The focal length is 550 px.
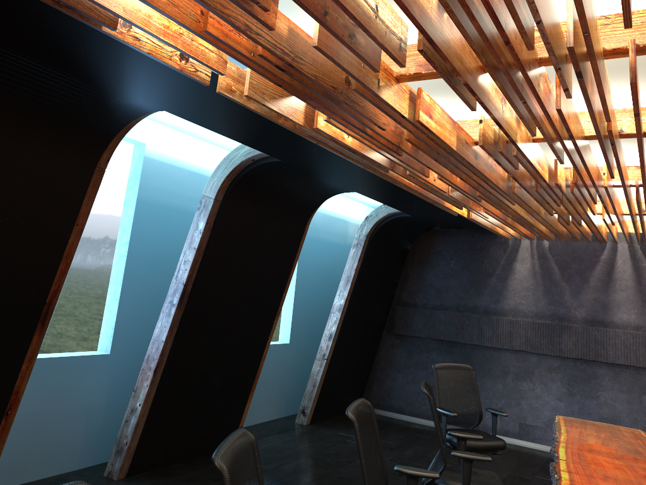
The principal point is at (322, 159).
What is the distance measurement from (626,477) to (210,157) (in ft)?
17.3

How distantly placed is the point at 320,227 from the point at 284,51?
275 inches

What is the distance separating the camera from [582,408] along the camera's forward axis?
762cm

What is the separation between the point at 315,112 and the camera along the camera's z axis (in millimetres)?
3675

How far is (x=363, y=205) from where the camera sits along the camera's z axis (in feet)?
35.2

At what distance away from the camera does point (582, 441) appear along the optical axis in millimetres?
4902

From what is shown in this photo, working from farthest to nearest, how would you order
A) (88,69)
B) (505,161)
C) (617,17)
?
(505,161) → (88,69) → (617,17)

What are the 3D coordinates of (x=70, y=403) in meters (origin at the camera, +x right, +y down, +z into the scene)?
(-2.40, 2.32, 5.26)

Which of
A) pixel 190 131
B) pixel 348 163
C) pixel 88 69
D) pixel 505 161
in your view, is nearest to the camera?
pixel 88 69

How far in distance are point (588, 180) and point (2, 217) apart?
4412mm

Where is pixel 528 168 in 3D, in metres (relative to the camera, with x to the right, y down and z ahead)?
(1.55, 0.07, 4.16)

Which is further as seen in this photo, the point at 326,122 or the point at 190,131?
the point at 190,131

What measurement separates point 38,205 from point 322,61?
7.92 feet

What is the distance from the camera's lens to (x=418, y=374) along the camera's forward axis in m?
8.87

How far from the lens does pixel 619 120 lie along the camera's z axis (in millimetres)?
3698

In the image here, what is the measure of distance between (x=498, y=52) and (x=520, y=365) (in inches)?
281

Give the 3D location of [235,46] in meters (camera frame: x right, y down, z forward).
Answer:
(-0.39, -0.50, 2.46)

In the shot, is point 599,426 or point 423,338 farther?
point 423,338

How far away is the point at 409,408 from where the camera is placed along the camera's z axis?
8.81 m

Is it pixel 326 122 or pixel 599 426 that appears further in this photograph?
pixel 599 426

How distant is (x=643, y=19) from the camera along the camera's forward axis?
248 centimetres

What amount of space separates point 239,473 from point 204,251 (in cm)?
318

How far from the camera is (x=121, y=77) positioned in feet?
11.1
